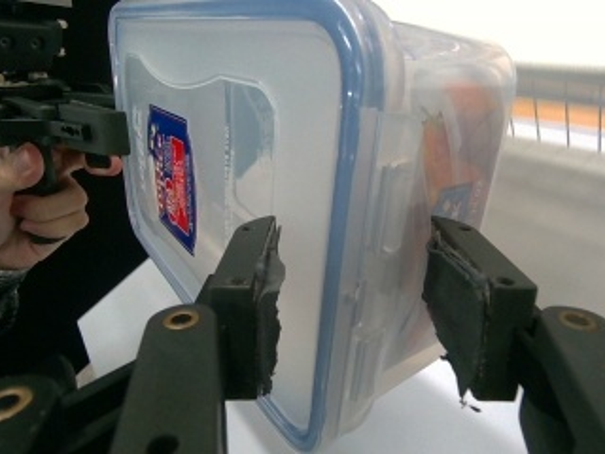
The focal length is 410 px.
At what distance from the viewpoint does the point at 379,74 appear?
77mm

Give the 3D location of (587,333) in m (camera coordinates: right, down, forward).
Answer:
(0.046, 0.017, 0.064)

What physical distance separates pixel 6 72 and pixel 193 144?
0.16m

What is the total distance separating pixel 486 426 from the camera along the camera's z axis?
25.3cm

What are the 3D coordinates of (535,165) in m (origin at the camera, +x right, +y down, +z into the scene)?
(0.200, -0.053, 0.344)

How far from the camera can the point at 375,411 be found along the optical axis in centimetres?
29.3

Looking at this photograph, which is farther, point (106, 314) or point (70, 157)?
point (106, 314)

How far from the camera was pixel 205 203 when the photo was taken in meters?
0.18

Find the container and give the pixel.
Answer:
(295, 142)

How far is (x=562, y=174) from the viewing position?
32.6cm

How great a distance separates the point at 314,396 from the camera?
0.350ft

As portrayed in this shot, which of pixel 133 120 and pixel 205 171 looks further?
pixel 133 120

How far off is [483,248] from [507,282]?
0.043 feet

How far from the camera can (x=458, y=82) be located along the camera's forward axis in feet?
0.33

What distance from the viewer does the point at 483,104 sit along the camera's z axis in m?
0.11

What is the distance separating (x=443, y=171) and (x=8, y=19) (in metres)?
0.27

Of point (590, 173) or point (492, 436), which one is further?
point (590, 173)

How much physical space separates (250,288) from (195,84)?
12.7cm
